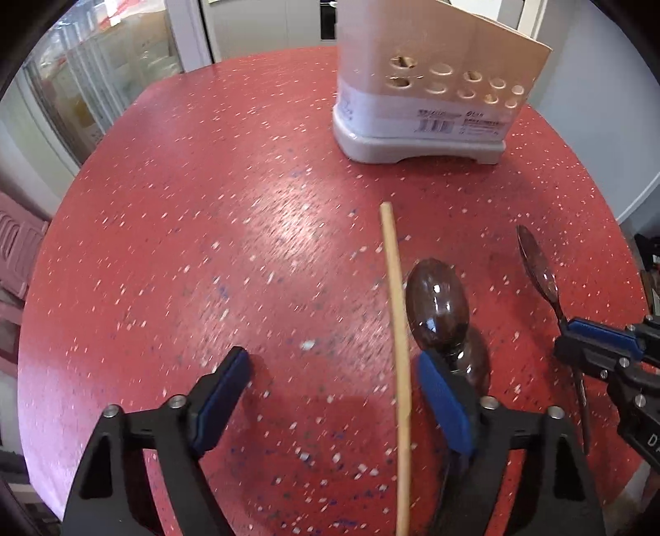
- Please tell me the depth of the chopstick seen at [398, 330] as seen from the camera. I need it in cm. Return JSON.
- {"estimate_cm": 12.7}
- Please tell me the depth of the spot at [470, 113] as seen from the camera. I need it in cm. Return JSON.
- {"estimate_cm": 13.4}
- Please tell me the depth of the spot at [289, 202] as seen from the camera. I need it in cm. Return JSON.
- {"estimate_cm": 16.1}
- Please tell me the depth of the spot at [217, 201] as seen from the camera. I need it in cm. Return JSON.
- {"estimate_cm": 16.3}
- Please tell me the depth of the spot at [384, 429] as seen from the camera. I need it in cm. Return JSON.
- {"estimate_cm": 10.7}
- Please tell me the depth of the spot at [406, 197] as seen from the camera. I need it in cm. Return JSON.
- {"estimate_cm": 16.3}
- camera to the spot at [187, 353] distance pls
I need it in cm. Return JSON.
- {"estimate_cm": 12.2}
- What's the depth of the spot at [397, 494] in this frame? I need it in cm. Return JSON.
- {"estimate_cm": 9.2}
